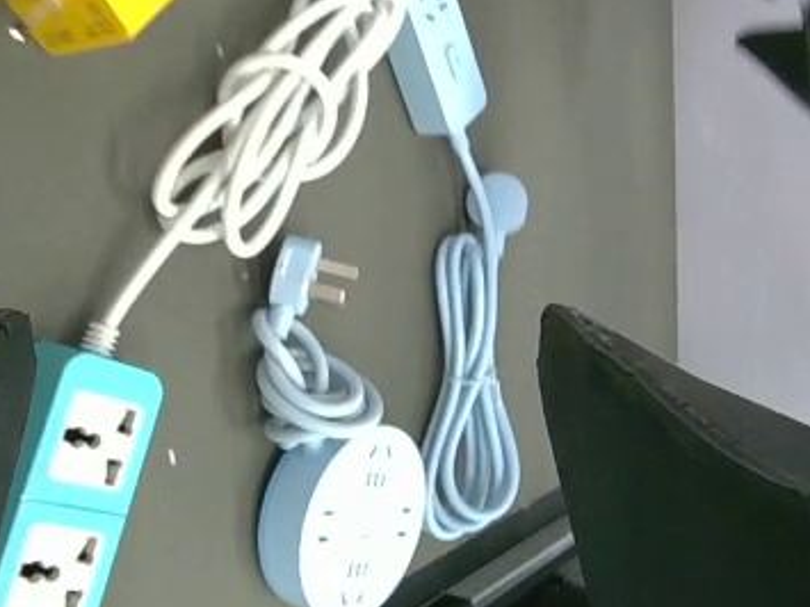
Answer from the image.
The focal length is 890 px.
Is the claw currently positioned right of the white square socket near 53,578? True or false?
True.

Keeping the plug near 297,274 where it is, which way must the white square socket near 53,578 be moved to reach it, right or left?
right

Compared with the plug near 297,274, is the white square socket near 53,578 down or up in the picture?
down

